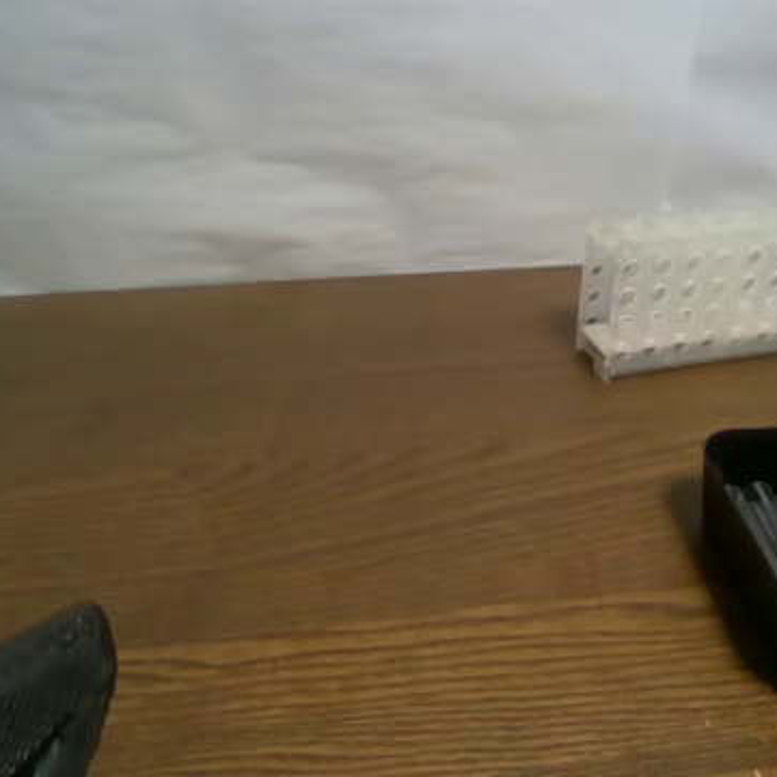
- Determine if the white perforated plastic rack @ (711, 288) is positioned left of the end effector. Reply YES or NO.
= NO
- Please estimate how far the white perforated plastic rack lies ahead of the gripper tips along its pointing axis. Report lengths in centimetres. A rough figure will do.
= 38
